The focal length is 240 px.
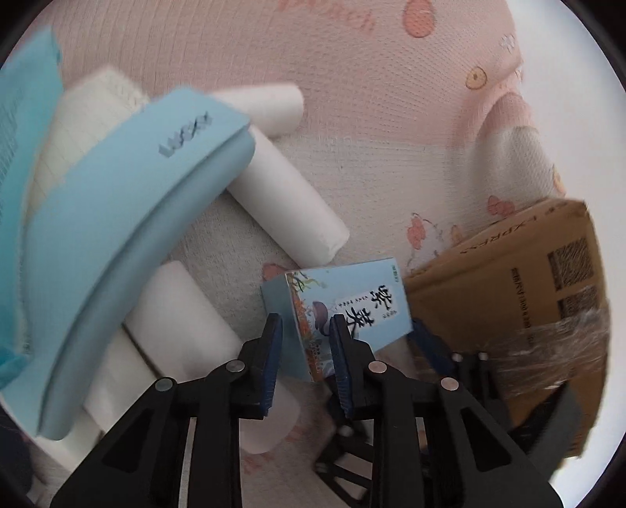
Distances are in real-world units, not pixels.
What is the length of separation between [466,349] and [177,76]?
0.961ft

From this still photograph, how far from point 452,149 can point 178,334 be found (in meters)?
0.377

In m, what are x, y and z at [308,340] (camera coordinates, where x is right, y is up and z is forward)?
(0.000, -0.039, 0.117)

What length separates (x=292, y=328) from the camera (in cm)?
12.0

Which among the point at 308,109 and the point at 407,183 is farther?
the point at 407,183

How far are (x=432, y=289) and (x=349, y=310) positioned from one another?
80 millimetres

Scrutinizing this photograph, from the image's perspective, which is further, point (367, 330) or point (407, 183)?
point (407, 183)

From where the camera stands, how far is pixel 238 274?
0.456ft

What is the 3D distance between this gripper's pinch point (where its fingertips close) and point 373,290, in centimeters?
4.8

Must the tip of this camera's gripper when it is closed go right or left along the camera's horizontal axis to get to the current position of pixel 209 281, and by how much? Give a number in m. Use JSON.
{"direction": "left", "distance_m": 0.056}

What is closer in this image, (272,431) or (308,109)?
(272,431)

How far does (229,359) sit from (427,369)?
0.609 feet

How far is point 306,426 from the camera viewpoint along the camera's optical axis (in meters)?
0.136

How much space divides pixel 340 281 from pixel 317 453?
0.415ft

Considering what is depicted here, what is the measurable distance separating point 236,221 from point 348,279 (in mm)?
77

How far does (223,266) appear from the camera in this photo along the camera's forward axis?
0.444 ft

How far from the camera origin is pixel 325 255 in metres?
0.140

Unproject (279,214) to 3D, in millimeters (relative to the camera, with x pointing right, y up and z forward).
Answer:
(-16, 26, 132)

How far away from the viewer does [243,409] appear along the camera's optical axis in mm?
62

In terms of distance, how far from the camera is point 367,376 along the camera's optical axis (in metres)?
0.075

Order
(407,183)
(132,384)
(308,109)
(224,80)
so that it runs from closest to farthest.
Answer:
1. (132,384)
2. (224,80)
3. (308,109)
4. (407,183)

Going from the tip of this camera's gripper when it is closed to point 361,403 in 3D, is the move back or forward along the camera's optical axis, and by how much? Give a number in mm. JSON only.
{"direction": "back", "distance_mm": 66}

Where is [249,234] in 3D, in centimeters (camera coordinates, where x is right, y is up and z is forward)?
(-3.7, 1.7, 14.8)

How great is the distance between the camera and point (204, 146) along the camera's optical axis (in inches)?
3.15

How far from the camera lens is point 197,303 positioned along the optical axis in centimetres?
9.7

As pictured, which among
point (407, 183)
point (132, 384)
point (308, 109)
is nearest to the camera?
point (132, 384)

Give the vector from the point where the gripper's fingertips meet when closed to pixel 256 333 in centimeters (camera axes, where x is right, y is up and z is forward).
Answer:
(-3.0, -0.8, 0.6)
